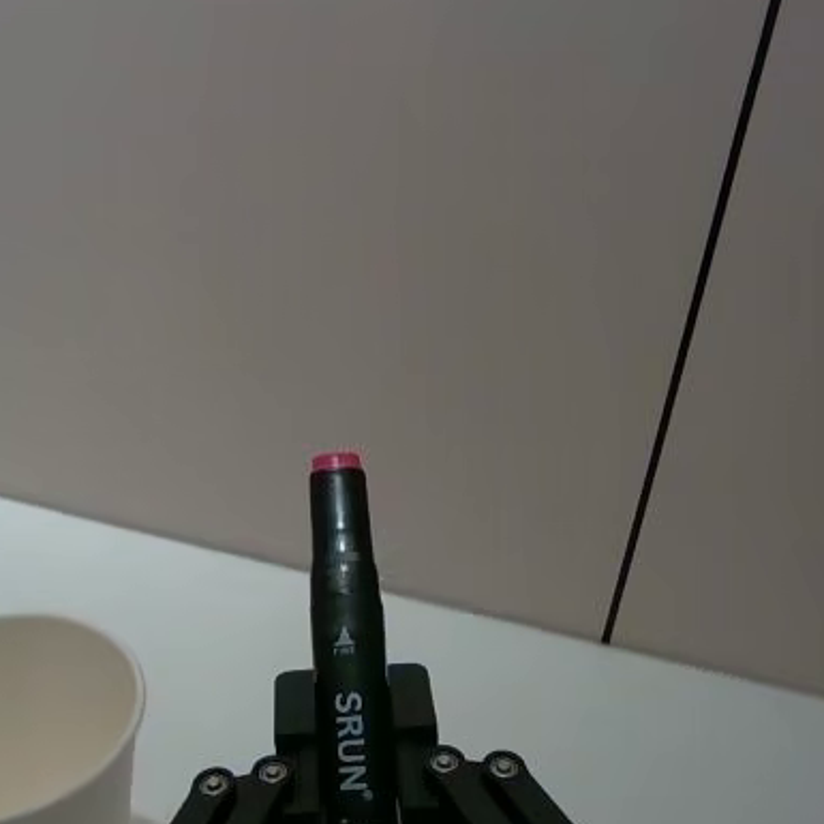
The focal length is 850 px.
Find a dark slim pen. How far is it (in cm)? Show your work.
Pixel: (358, 754)
Endpoints: (315, 660), (383, 657)
Apparent span = √((383 − 315)² + (660 − 657)²) = 68 px
Physical span ≈ 1.3 cm
Distance from the camera = focal length × physical span / apparent span = 850 × 1.3 / 68 = 16.2 cm
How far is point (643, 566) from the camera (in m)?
0.44
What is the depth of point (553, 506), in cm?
44.4
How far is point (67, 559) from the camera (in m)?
0.51
